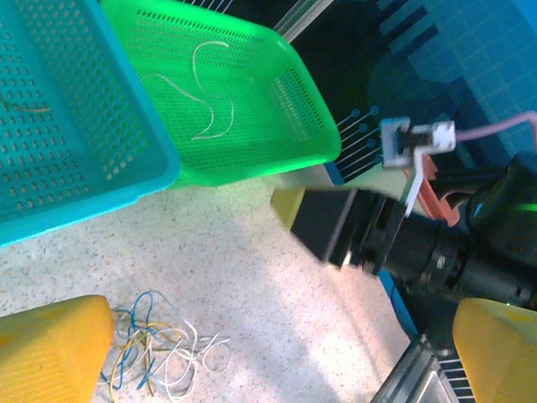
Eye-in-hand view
Query: Give the along-axis distance from the fingertip plane to the teal basket near column 82, row 146. [inches]
Result: 11 in.
Query: How far sideways must you move the gripper to be aligned with the teal basket near column 82, row 146 in inches?
Result: 9 in to the left.
